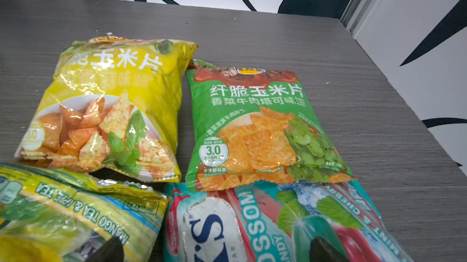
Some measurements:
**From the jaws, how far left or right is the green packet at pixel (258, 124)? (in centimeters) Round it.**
3 centimeters right

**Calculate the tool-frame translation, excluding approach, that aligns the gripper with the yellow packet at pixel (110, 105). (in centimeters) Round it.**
8 centimeters left and 4 centimeters up

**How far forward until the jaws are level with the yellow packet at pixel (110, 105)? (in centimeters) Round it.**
~8 centimeters

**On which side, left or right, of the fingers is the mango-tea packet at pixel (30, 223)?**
left

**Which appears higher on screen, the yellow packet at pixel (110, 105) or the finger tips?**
the yellow packet at pixel (110, 105)

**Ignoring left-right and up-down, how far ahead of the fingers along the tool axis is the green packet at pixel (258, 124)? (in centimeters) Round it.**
~7 centimeters

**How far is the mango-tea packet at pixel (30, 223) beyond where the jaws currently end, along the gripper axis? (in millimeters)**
~17 millimeters

